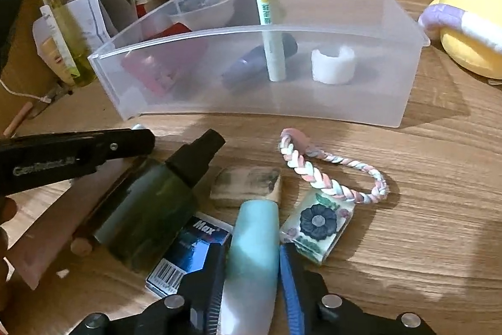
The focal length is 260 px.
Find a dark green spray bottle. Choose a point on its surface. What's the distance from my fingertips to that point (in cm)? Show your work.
Where the fingertips would meet: at (251, 258), depth ≈ 12.9 cm
Dark green spray bottle: at (144, 214), depth ≈ 12.5 cm
Forward = object depth - fingertip depth = 12.5 - 12.9 = -0.4 cm
Right of the fingertips ≈ -5.4 cm
Down from the fingertips ≈ -2.2 cm
Straight-line distance = √(forward² + right² + down²) = √((-0.4)² + (-5.4)² + (-2.2)²) = 5.8 cm
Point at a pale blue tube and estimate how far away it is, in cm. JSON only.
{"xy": [250, 290], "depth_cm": 10.5}
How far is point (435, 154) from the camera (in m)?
0.150
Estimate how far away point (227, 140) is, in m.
0.192
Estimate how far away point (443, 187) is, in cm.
13.4
